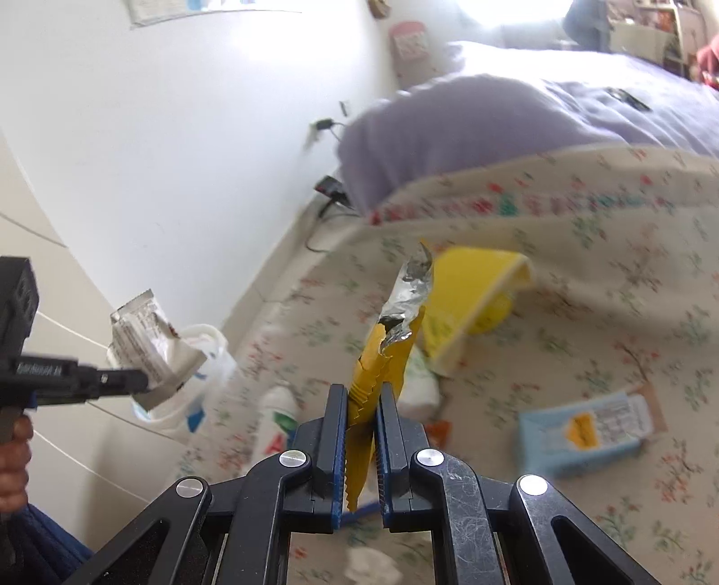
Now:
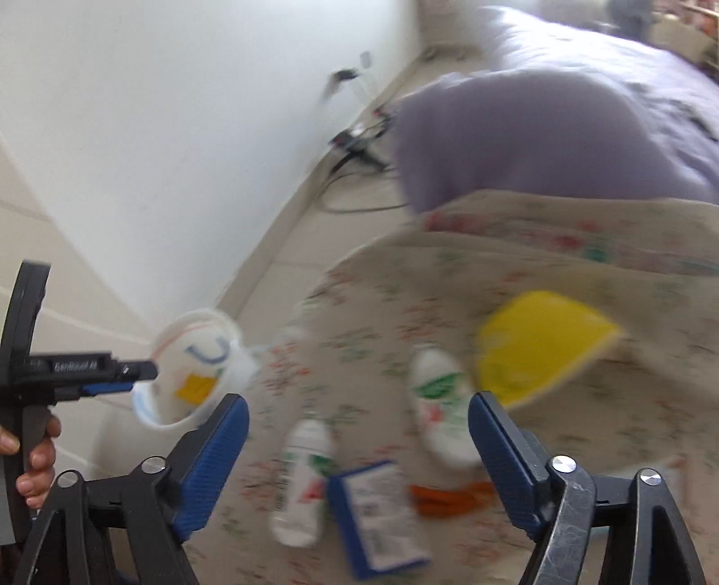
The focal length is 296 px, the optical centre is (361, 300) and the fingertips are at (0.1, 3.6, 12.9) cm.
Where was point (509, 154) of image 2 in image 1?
[425, 148]
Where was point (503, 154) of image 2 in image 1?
[421, 149]
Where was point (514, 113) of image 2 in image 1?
[425, 116]
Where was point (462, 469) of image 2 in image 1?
[411, 413]
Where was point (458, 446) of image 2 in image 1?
[406, 394]
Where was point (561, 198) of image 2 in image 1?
[468, 171]
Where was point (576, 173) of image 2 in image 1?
[480, 149]
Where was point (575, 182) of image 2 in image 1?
[480, 156]
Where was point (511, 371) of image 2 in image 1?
[441, 318]
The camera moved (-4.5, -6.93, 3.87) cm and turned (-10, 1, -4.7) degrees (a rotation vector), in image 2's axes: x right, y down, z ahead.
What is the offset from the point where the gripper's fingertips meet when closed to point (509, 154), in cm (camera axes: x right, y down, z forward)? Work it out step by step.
Match in image 1: (425, 148)
Lens distortion: too large to triangulate
Depth by eye: about 18.9 cm
Right of the camera: about 11.5 cm
Down from the camera: about -11.3 cm
From the fingertips = (right, down, depth) - fingertips = (11.5, -11.3, 18.9) - (0.1, 3.6, 12.9) = (11.4, -14.9, 6.0) cm
Between the fingers? no
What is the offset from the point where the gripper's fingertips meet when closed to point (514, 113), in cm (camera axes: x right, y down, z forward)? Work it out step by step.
Match in image 1: (425, 116)
Lens distortion: too large to triangulate
Depth by eye: about 17.3 cm
Right of the camera: about 11.8 cm
Down from the camera: about -14.4 cm
From the fingertips = (right, down, depth) - fingertips = (11.8, -14.4, 17.3) - (0.1, 3.6, 12.9) = (11.7, -18.0, 4.4) cm
Between the fingers? no
